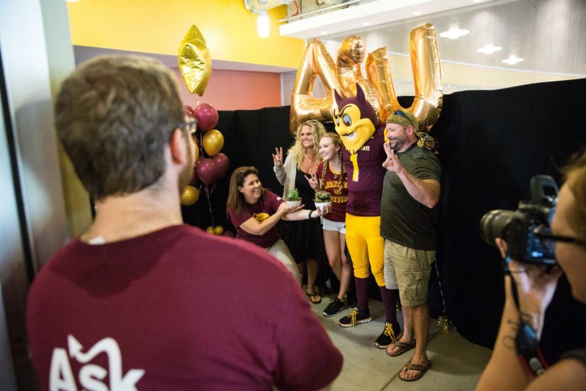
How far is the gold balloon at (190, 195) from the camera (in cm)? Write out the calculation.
Endpoints: (188, 185), (188, 206)
True size: about 20.2 cm
Size in pixels = 206 - 185 = 21 px
Focal length: about 390 px
Depth = focal length * true size / size in pixels = 390 * 20.2 / 21 = 375.1 cm
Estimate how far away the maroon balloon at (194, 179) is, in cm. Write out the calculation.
Endpoints: (195, 168), (193, 186)
True size: about 17.6 cm
Size in pixels = sqrt((195 - 193)^2 + (186 - 168)^2) = 18 px
Depth = focal length * true size / size in pixels = 390 * 17.6 / 18 = 381.3 cm
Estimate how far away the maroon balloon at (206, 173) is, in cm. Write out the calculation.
Endpoints: (206, 158), (206, 185)
True size: about 25.4 cm
Size in pixels = 185 - 158 = 27 px
Depth = focal length * true size / size in pixels = 390 * 25.4 / 27 = 366.9 cm
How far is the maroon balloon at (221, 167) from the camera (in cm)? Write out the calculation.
Endpoints: (218, 153), (224, 176)
True size: about 23.4 cm
Size in pixels = sqrt((224 - 218)^2 + (176 - 153)^2) = 24 px
Depth = focal length * true size / size in pixels = 390 * 23.4 / 24 = 380.2 cm
